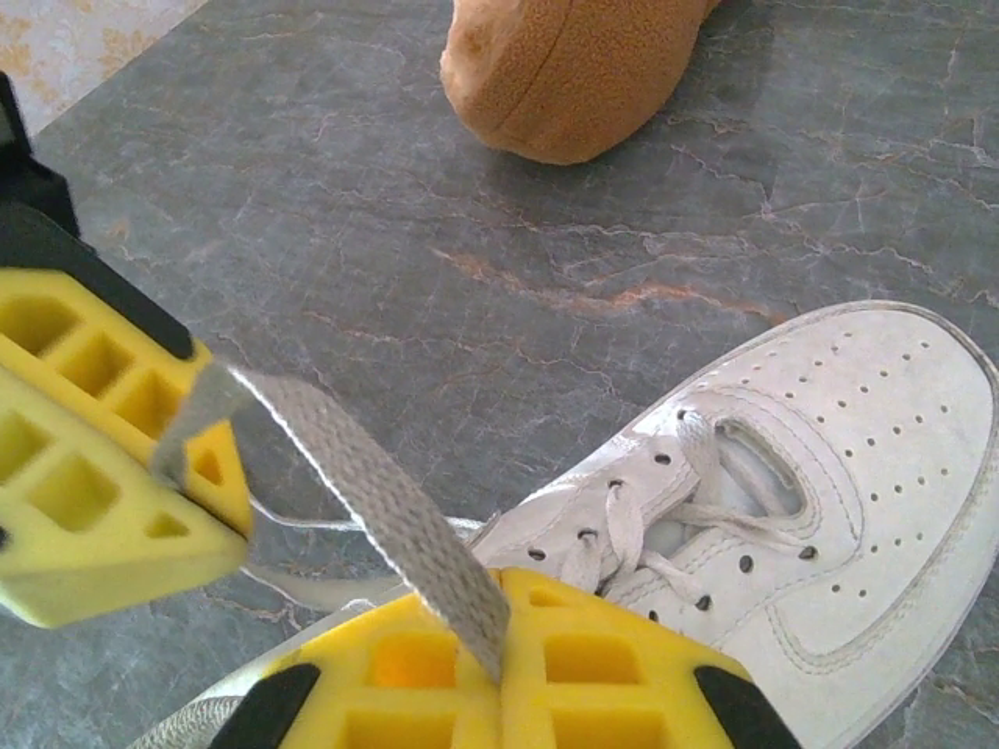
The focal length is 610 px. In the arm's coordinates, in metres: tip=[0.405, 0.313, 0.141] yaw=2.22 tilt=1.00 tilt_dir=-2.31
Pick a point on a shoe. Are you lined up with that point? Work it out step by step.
Shoe: at (796, 514)
Where the gripper would land, going straight down: (508, 598)
Error right in the image ~ 0.052 m
Error up in the image ~ 0.024 m
Image right, in the arm's axes = (cos(yaw), sin(yaw)) = (cos(2.22), sin(2.22)) = (-0.605, 0.797)
Image up, in the arm's axes = (-sin(yaw), cos(yaw)) = (-0.797, -0.605)
Move = error right * image right + error up * image up = 0.052 * (-0.605, 0.797) + 0.024 * (-0.797, -0.605) = (-0.051, 0.027) m
Target = tip + move = (0.405, 0.313) + (-0.051, 0.027) = (0.354, 0.340) m
Distance to move = sqrt((-0.051)**2 + 0.027**2) = 0.058 m
Lined up (within 0.02 m)? 0.058 >= 0.02, so no
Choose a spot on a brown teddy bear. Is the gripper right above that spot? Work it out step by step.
Brown teddy bear: at (553, 81)
Where the gripper would land, going straight down: (508, 598)
Error right in the image ~ 0.003 m
Error up in the image ~ 0.197 m
Image right, in the arm's axes = (cos(yaw), sin(yaw)) = (cos(2.22), sin(2.22)) = (-0.605, 0.797)
Image up, in the arm's axes = (-sin(yaw), cos(yaw)) = (-0.797, -0.605)
Move = error right * image right + error up * image up = 0.003 * (-0.605, 0.797) + 0.197 * (-0.797, -0.605) = (-0.159, -0.117) m
Target = tip + move = (0.405, 0.313) + (-0.159, -0.117) = (0.246, 0.196) m
Distance to move = sqrt((-0.159)**2 + (-0.117)**2) = 0.197 m
Lined up (within 0.02 m)? 0.197 >= 0.02, so no
